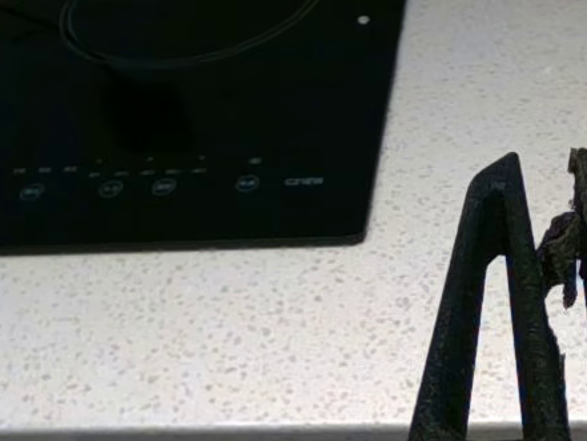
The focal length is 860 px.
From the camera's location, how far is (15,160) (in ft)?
1.79

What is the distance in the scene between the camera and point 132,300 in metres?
0.45

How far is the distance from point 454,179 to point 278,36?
188 millimetres

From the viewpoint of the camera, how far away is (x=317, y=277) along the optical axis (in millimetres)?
429

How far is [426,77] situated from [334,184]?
108 millimetres

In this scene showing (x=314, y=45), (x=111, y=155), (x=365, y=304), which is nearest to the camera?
(x=365, y=304)

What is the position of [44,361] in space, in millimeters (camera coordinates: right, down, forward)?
(-110, 65, 434)

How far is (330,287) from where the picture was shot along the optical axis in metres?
0.42

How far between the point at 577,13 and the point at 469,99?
0.11m

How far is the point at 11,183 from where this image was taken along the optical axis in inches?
20.88

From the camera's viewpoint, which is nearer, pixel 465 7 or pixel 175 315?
pixel 175 315

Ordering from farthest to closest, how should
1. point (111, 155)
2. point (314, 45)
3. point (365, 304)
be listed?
1. point (314, 45)
2. point (111, 155)
3. point (365, 304)

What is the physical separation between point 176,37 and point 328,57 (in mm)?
114

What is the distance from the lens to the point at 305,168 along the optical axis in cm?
48.3

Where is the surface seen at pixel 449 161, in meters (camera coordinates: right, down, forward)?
(0.086, -0.032, 0.467)

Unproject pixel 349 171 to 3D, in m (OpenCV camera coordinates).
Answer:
(0.032, -0.027, 0.474)

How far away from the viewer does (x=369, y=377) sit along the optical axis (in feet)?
1.25

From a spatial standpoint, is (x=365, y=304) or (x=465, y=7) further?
(x=465, y=7)

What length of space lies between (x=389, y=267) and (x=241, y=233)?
0.267 feet

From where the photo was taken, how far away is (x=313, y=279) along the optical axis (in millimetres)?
429

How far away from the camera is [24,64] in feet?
2.05

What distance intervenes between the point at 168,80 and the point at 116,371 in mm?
220

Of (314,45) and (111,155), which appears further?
(314,45)
